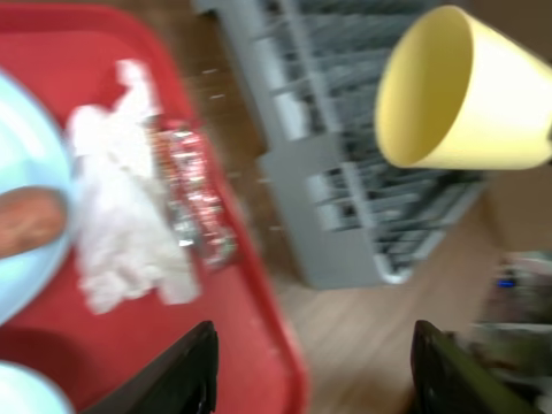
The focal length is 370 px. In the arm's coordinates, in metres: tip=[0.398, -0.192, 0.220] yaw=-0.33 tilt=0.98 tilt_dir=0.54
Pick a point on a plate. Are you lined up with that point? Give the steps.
Plate: at (7, 151)
Spot straight below the gripper: (98, 312)
Offset right in the image ≈ -0.059 m
Offset up in the image ≈ 0.099 m
Image right, in the arm's axes = (cos(yaw), sin(yaw)) = (cos(-0.33), sin(-0.33)) = (0.946, -0.324)
Image up, in the arm's axes = (-sin(yaw), cos(yaw)) = (0.324, 0.946)
Move = offset right × image right + offset up × image up = -0.059 × (0.946, -0.324) + 0.099 × (0.324, 0.946) = (-0.024, 0.113) m
Goal = tip + move = (0.398, -0.192) + (-0.024, 0.113) = (0.374, -0.079) m
Length of the move = √((-0.024)² + 0.113²) = 0.116 m
Lined up (within 0.02 m)? 0.116 ≥ 0.02, so no
